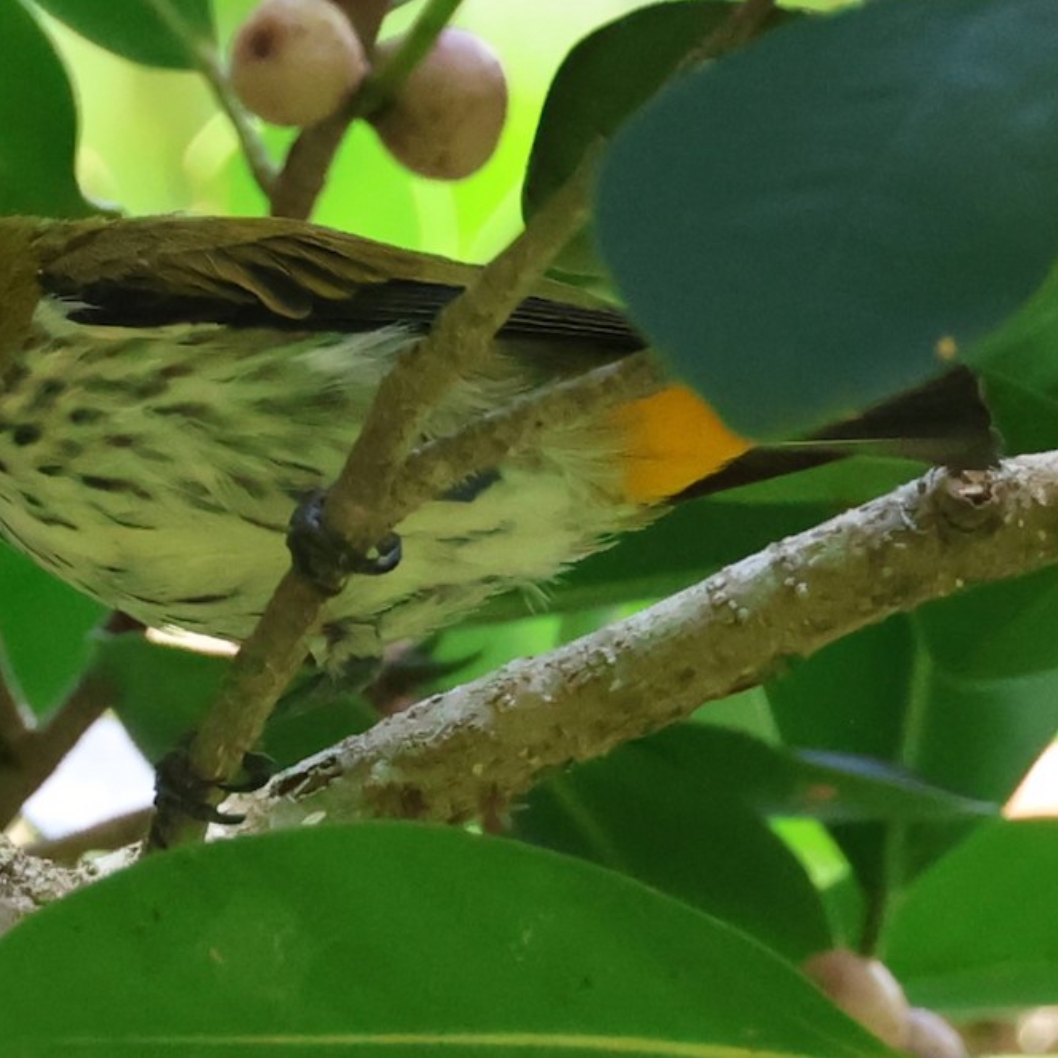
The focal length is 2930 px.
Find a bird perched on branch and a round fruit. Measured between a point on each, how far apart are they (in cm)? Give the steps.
Bird perched on branch: at (263, 408), depth ≈ 39.9 cm
Round fruit: at (445, 109), depth ≈ 41.8 cm
Offset in the image plane ≈ 5.0 cm
Depth offset = 41.8 - 39.9 = 1.9 cm
Total distance = sqrt(offset in the image plane^2 + depth offset^2) = sqrt(5.0^2 + 1.9^2) = 5.3 cm
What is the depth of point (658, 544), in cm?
42.7
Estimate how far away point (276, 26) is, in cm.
40.8
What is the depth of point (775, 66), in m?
0.239
